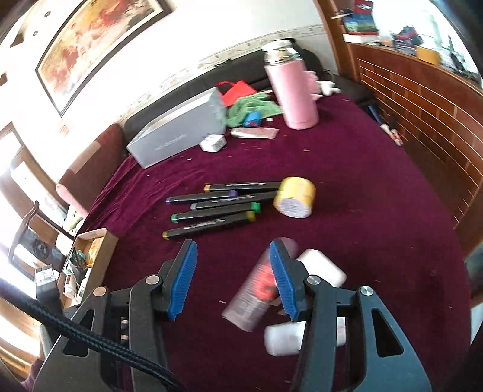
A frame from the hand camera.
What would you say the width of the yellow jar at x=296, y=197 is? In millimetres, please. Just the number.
45
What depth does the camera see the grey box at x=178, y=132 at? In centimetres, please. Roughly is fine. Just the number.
44
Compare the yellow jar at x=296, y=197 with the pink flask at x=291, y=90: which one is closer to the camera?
yellow jar
